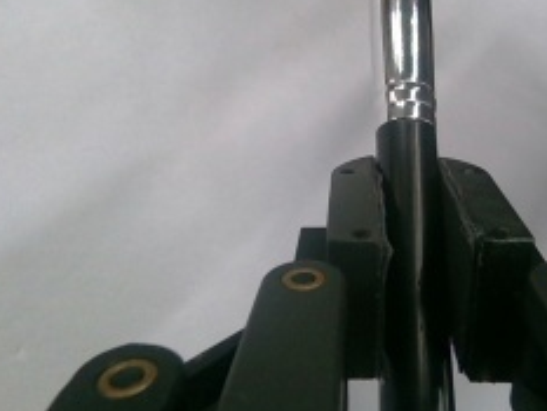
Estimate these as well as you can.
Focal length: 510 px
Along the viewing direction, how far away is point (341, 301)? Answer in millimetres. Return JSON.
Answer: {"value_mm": 67}
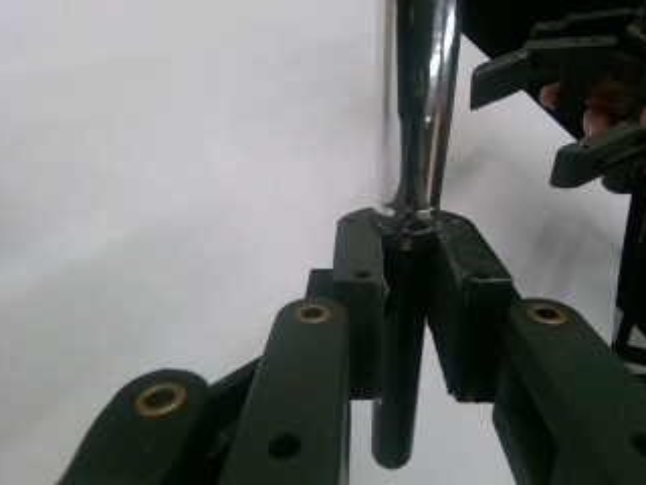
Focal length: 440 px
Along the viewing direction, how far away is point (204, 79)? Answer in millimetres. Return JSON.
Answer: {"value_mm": 247}
